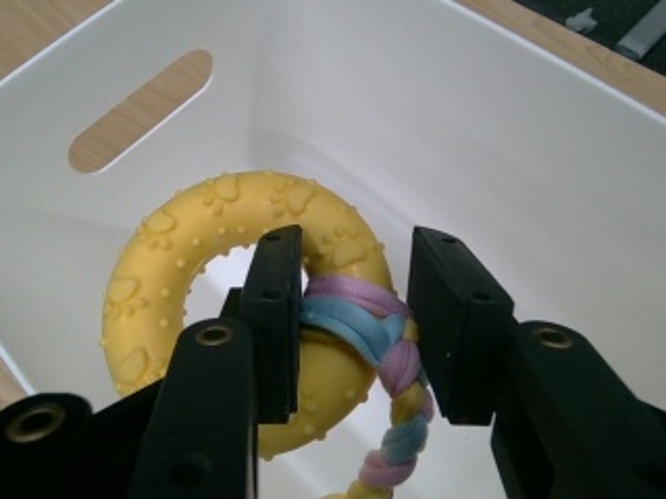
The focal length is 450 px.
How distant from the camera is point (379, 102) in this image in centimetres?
22.7

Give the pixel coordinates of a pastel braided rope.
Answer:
(377, 344)

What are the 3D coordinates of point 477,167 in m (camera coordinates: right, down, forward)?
(0.067, -0.038, 0.213)

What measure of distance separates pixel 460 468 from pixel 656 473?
0.210 metres

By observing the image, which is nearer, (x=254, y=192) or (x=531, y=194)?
(x=254, y=192)

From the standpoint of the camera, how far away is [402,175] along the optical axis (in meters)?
0.260

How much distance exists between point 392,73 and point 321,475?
0.204 metres

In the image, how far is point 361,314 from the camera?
9.3cm

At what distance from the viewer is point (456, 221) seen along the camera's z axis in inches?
10.03

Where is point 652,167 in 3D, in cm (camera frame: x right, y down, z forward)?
(10.7, -2.8, 15.4)

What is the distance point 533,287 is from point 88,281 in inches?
9.12

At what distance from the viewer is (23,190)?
0.177 m

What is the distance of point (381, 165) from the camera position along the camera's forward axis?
26.7 centimetres

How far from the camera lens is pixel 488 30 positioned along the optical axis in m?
0.160

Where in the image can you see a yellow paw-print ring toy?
(182, 281)

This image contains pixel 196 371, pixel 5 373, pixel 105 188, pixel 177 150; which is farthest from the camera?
pixel 5 373

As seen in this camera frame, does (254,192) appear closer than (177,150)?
Yes

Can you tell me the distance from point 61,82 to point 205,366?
0.155 m

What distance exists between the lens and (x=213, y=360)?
0.064 metres
